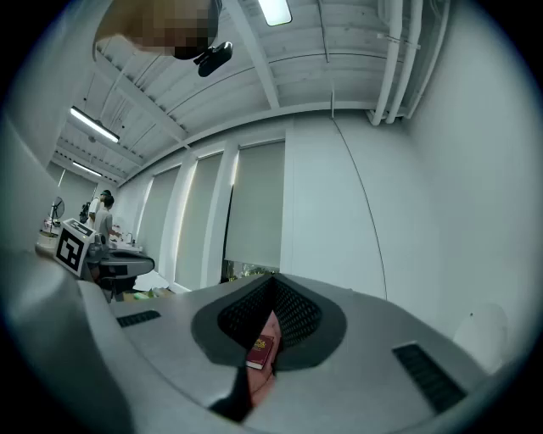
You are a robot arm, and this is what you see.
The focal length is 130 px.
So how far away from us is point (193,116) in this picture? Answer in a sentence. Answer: From the lens, point (193,116) is about 1498 mm away.
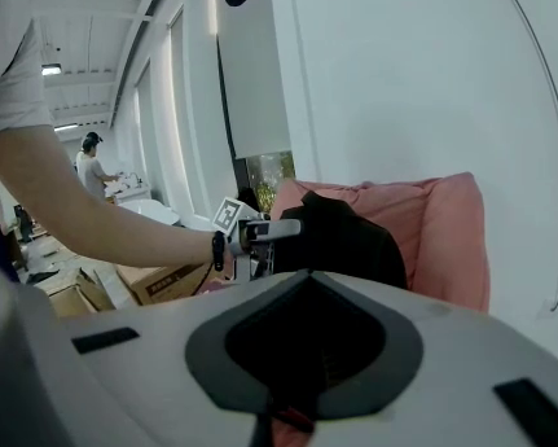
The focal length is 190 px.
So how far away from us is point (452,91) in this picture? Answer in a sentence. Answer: From the lens, point (452,91) is about 291 mm away.
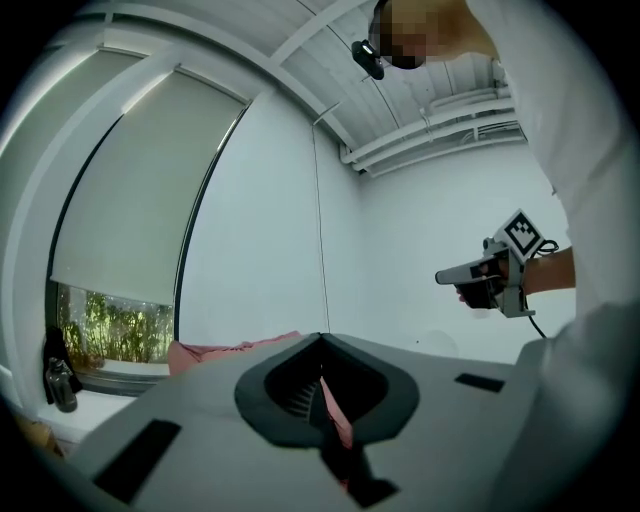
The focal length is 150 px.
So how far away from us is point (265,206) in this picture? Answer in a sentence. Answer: From the lens, point (265,206) is about 771 mm away.
